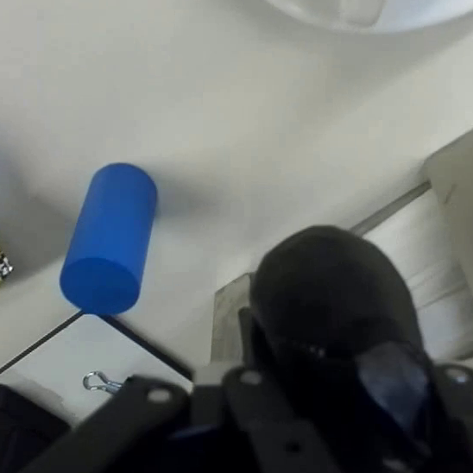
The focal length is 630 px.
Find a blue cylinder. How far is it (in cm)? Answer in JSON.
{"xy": [104, 261], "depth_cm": 21.9}
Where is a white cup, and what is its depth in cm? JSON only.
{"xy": [362, 3], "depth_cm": 17.2}
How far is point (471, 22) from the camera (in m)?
0.22
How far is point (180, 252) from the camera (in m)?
0.29
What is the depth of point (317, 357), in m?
0.14
